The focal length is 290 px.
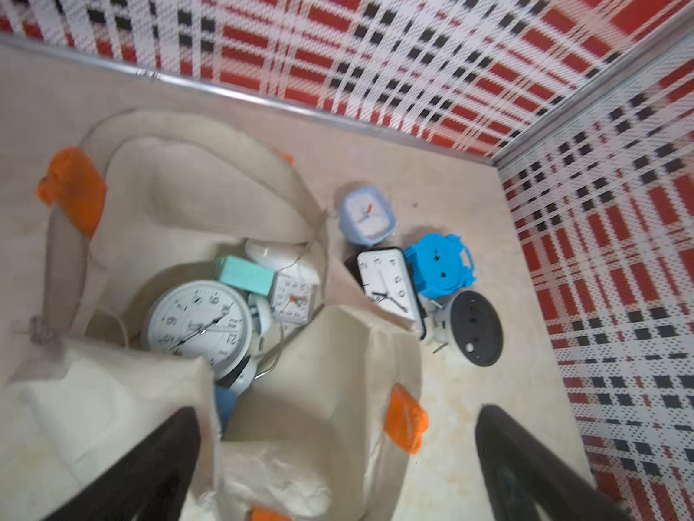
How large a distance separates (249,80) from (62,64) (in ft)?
0.858

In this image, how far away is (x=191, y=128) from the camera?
0.227 m

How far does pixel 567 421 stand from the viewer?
23.14 inches

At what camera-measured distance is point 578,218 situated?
67.2 centimetres

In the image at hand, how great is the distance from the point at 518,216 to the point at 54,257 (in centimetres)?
89.5

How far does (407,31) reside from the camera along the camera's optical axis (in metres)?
0.492

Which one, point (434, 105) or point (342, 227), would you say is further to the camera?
point (434, 105)

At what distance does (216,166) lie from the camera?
0.235m

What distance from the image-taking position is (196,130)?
9.02 inches

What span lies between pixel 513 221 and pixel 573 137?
215 millimetres

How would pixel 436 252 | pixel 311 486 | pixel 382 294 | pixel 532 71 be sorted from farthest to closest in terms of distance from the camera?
pixel 532 71 > pixel 436 252 > pixel 382 294 > pixel 311 486

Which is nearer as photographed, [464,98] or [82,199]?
[82,199]

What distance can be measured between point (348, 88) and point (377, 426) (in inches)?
21.86

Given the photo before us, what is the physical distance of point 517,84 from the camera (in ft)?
2.028

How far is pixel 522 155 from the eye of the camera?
0.784m

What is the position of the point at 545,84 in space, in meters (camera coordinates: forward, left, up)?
(0.626, -0.416, 0.347)

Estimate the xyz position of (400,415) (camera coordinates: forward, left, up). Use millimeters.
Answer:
(252, -45, -123)

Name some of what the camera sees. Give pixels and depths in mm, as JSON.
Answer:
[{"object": "small square clock", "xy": [294, 298], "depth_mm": 373}, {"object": "round white clock", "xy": [201, 322], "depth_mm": 316}]
